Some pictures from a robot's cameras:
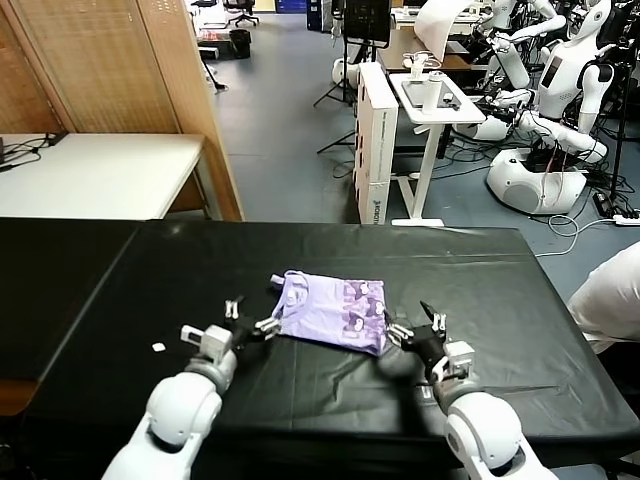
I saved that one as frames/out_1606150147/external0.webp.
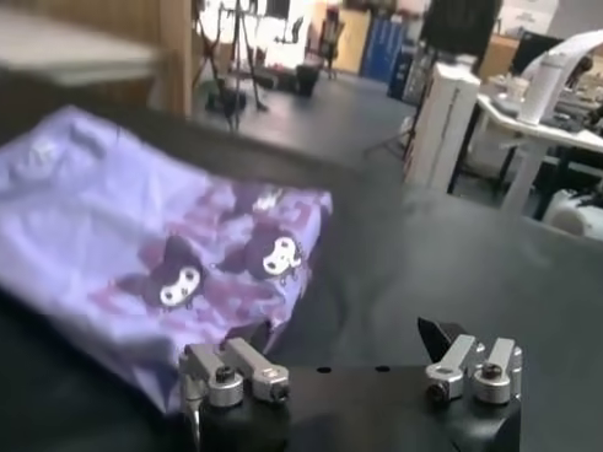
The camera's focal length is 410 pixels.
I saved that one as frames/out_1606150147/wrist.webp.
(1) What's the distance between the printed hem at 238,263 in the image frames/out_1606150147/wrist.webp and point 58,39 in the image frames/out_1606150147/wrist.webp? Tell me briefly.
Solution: Somewhere around 1.063 m.
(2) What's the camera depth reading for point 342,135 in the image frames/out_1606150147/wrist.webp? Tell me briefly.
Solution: Somewhere near 3.799 m.
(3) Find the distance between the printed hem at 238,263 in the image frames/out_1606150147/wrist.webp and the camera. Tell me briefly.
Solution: About 0.251 m.
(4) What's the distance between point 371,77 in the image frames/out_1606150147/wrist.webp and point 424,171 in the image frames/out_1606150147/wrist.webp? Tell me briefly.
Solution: About 6.077 m apart.
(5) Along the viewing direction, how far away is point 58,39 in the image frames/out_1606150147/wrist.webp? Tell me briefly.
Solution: Point 58,39 in the image frames/out_1606150147/wrist.webp sits about 1.022 m away.
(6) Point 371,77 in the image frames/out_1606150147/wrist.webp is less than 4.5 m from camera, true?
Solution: nope
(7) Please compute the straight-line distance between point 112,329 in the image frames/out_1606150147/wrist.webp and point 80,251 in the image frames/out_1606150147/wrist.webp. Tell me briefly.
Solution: I'd say 0.075 m.
